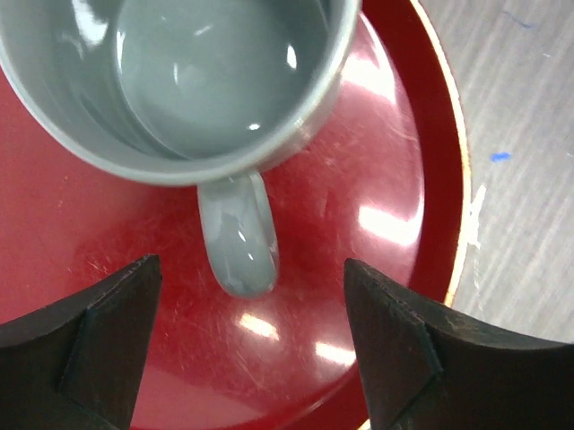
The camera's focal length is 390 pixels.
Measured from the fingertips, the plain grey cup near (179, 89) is 79 millimeters away.
